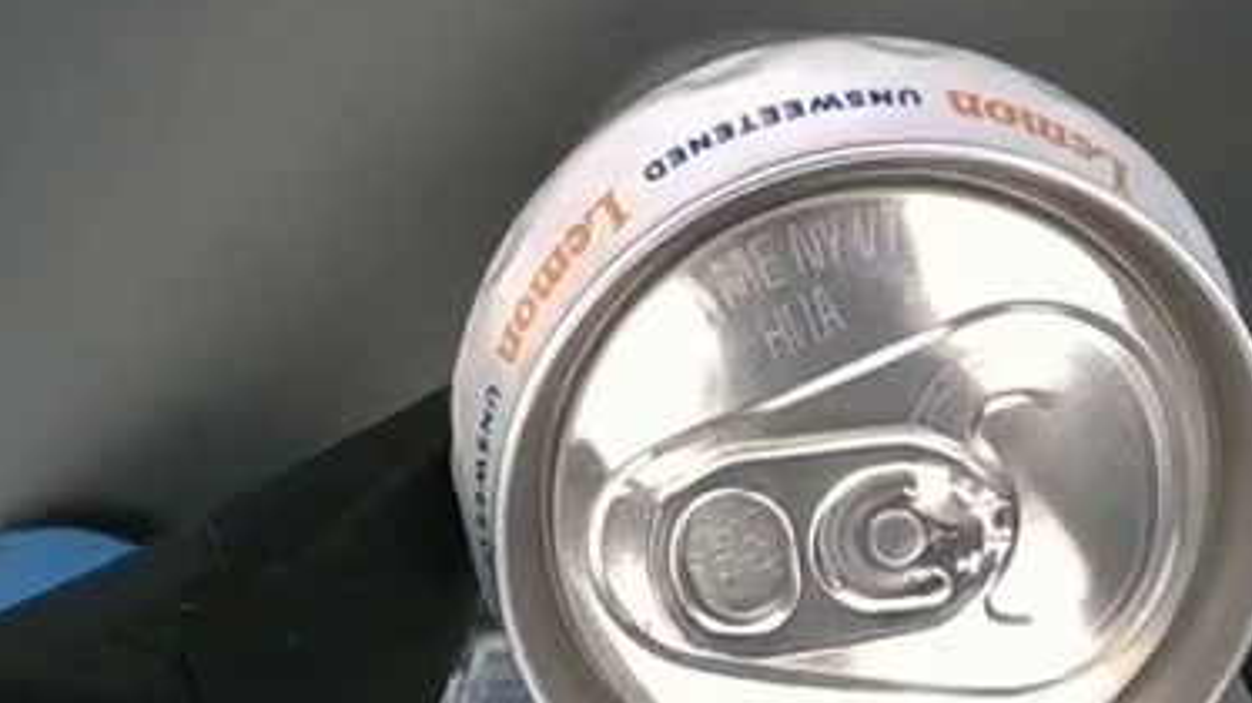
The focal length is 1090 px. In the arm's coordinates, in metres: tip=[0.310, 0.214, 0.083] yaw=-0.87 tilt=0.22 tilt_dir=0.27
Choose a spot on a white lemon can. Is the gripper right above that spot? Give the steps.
White lemon can: pixel (862, 510)
Going straight down, the gripper lands at: (852, 438)
Gap right in the picture ≈ -0.004 m
Gap up in the picture ≈ 0.003 m
Picture right, in the arm's axes = (cos(yaw), sin(yaw)) = (cos(-0.87), sin(-0.87)) = (0.645, -0.764)
Picture up, in the arm's axes = (-sin(yaw), cos(yaw)) = (0.764, 0.645)
Move = gap right × picture right + gap up × picture up = -0.004 × (0.645, -0.764) + 0.003 × (0.764, 0.645) = (0.000, 0.005) m
Goal = tip + move = (0.310, 0.214) + (0.000, 0.005) = (0.310, 0.219) m
Distance to move = √(0.000² + 0.005²) = 0.005 m
Lined up (within 0.02 m)? 0.005 < 0.02, so yes
